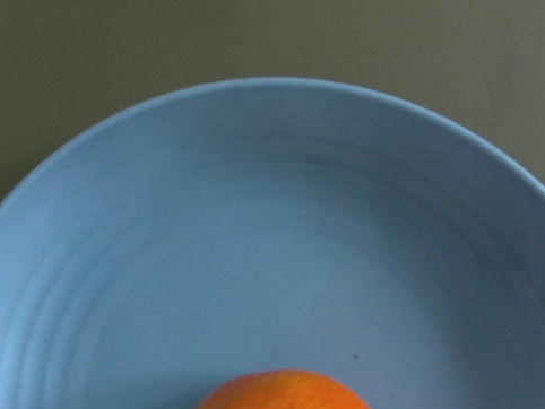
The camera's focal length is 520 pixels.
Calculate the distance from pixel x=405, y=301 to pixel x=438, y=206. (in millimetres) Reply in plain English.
I get 34 mm.
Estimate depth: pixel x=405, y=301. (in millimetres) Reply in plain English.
Pixel x=405, y=301 sits about 182 mm away.
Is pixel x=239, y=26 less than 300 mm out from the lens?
Yes.
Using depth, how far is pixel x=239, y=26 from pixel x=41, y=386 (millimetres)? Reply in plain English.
roughly 149 mm
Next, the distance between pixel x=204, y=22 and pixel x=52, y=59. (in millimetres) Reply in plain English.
My estimate is 61 mm.
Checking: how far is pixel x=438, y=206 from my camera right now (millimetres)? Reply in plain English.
175 mm or so.
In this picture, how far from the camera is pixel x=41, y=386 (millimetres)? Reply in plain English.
Its depth is about 183 mm.
